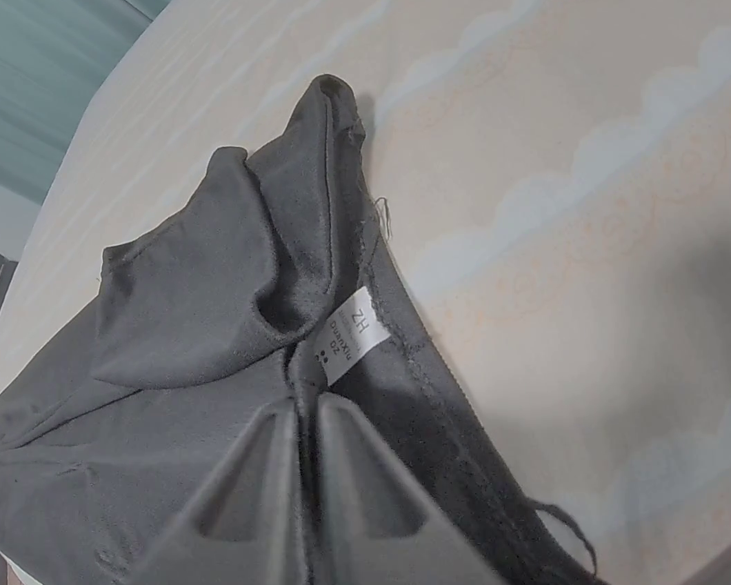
Estimate depth: the surface at (x=166, y=45). (in cm) Reply in plain English.
The distance from the camera to the surface at (x=166, y=45) is 47.7 centimeters.
what is distance of the surface at (x=534, y=322) to the camera
(in cm) Reply in plain English.
The surface at (x=534, y=322) appears at a camera distance of 9.4 centimeters.
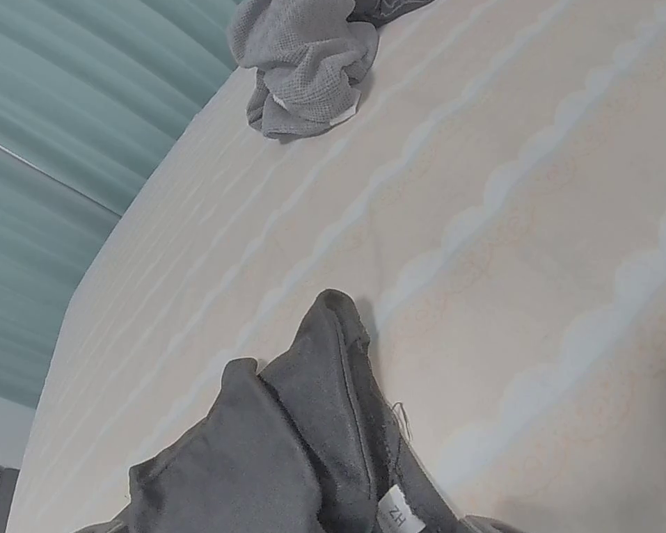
Estimate depth: the surface at (x=328, y=351). (in cm) Reply in plain English.
The distance from the camera to the surface at (x=328, y=351) is 16.3 centimeters.
what is distance of the surface at (x=108, y=511) to the camera
(in cm) Reply in plain English.
The surface at (x=108, y=511) appears at a camera distance of 23.5 centimeters.
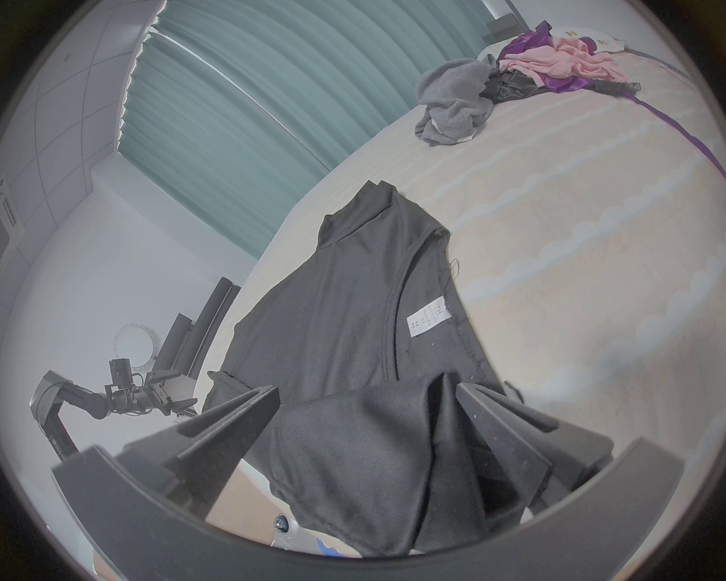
Estimate depth: the surface at (x=363, y=214). (in cm) Reply in plain English.
The distance from the camera to the surface at (x=363, y=214) is 30.5 centimeters.
what is distance of the surface at (x=260, y=135) to the camera
(in cm) Reply in plain English.
The surface at (x=260, y=135) appears at a camera distance of 129.0 centimeters.
